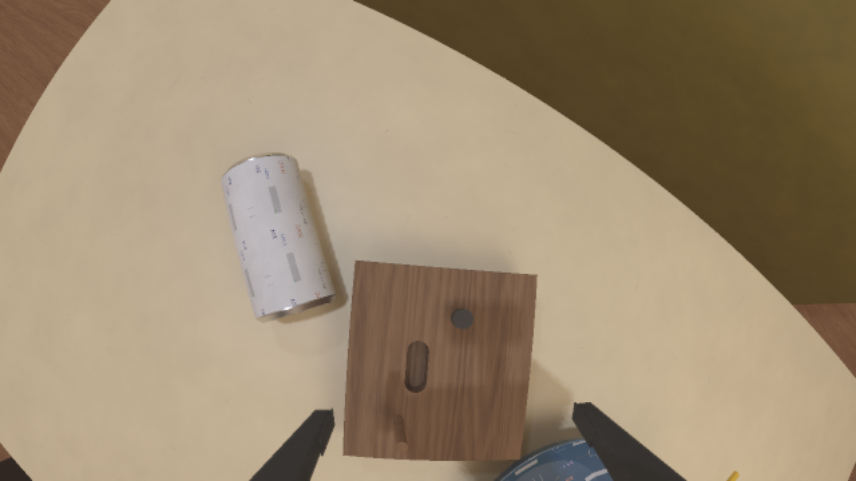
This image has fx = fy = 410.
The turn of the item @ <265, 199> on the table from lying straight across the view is 72 degrees.
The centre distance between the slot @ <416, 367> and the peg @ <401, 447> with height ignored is 4 cm.
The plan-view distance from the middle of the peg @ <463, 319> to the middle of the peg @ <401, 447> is 9 cm.
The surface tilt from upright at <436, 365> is 90 degrees.
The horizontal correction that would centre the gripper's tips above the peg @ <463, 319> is 4 cm.
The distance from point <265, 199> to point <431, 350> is 16 cm.
